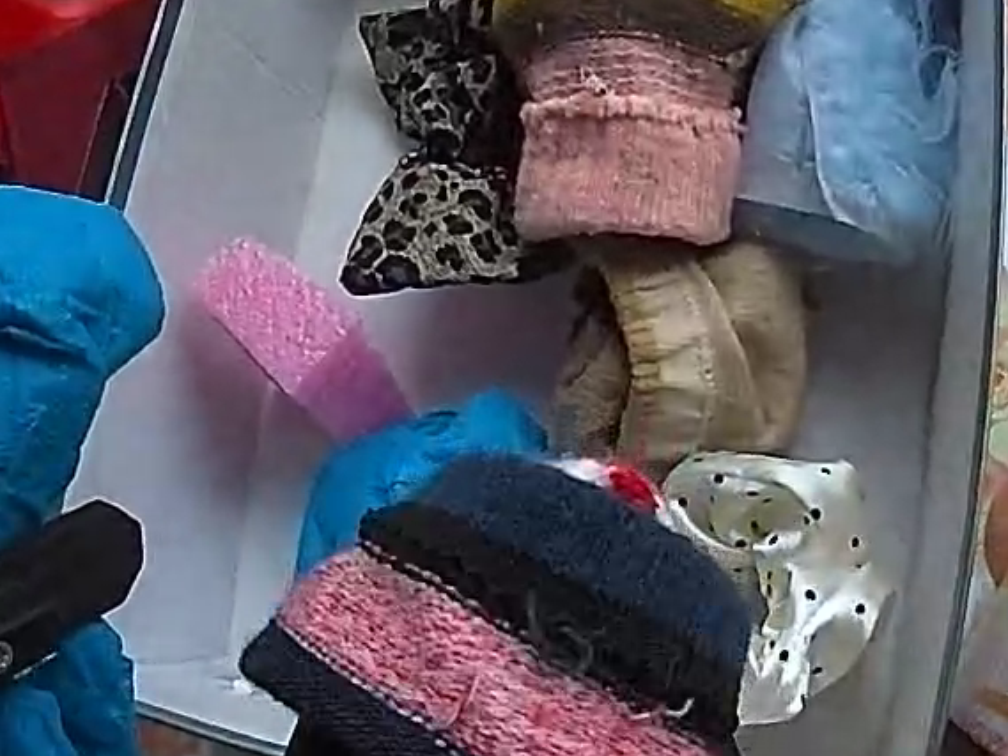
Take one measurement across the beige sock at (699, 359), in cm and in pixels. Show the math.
Actual size: about 6.1 cm
Edge pixels: (567, 361), (806, 358)
Apparent size = sqrt((806 - 567)^2 + (361 - 358)^2) = 239 px
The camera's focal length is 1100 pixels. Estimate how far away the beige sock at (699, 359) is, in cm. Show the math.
Distance = focal length * actual size / apparent size = 1100 * 6.1 / 239 = 28.1 cm
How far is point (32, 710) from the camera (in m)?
0.159
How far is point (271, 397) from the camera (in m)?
0.336
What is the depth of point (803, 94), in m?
0.252
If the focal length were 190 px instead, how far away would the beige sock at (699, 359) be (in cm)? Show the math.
Distance = focal length * actual size / apparent size = 190 * 6.1 / 239 = 4.8 cm
